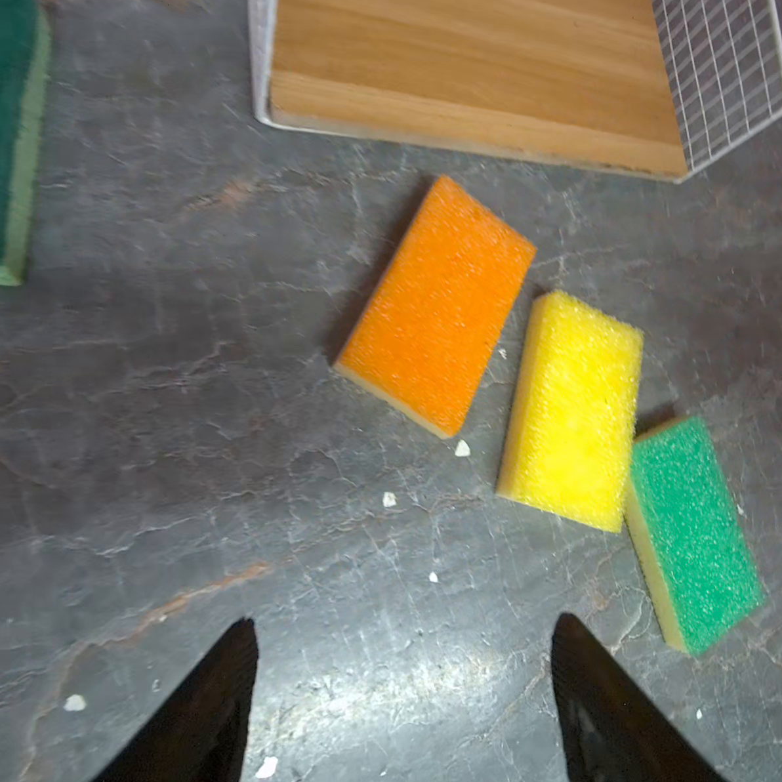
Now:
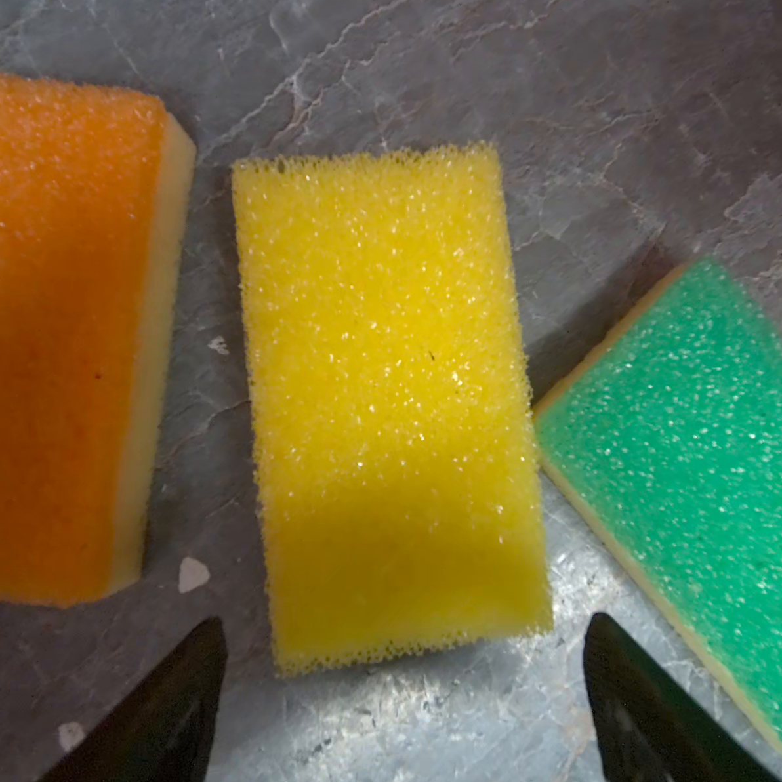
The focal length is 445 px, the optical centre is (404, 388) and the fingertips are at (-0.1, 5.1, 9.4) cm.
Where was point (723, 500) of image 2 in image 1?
[683, 513]
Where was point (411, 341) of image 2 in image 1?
[597, 392]
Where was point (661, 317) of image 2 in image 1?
[679, 430]
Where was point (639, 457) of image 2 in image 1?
[660, 481]
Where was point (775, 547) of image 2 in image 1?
[696, 542]
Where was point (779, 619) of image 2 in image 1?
[690, 572]
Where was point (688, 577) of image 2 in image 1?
[663, 538]
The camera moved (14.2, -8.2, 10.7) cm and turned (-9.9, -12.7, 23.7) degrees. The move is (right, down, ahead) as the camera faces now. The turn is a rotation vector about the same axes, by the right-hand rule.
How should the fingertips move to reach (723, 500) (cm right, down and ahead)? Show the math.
Same point in image 1: (683, 513)
Lens distortion: small
With the camera's turn undone = (683, 513) rotated by (9.9, 12.7, -23.7) degrees = (856, 285)
Parallax in y = 285 − 500 = -215 px
Pixels from centre = 285 − 388 = -103 px
Depth = (focal length × move down − pixels from centre × move ahead) / parallax = (445 × (-8.2) − (-103) × 10.7) / (-215) = (-3649 − (-1102.1)) / (-215) = -2546.9 / (-215) = 11.8 cm
Right of the camera ≈ 8.5 cm
Down from the camera ≈ 2.8 cm
Offset = (right, down, depth) − fingertips = (8.5, 2.8, 11.8) − (-0.1, 5.1, 9.4) = (8.6, -2.3, 2.4) cm
Would closing now pinch that exact spot? no
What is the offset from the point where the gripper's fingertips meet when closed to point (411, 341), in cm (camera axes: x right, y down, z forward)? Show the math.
Same point in image 1: (597, 392)
Lens distortion: small
With the camera's turn undone = (597, 392) rotated by (9.9, 12.7, -23.7) degrees = (700, 197)
Parallax in x = 700 − 411 = 289 px
Pixels from centre = 700 − 404 = 296 px
Depth = (focal length × move right − pixels from centre × move ahead) / parallax = (445 × 14.2 − 296 × 10.7) / 289 = (6319 − 3167.2) / 289 = 3151.8 / 289 = 10.9 cm
Right of the camera = (x − centre x) × depth / focal length = (411 − 404) × 10.9 / 445 = 0.2 cm
Down from the camera = (y − centre y) × depth / focal length = (341 − 388) × 10.9 / 445 = -1.2 cm
Offset = (right, down, depth) − fingertips = (0.2, -1.2, 10.9) − (-0.1, 5.1, 9.4) = (0.3, -6.3, 1.5) cm
Would closing now pinch that exact spot? no
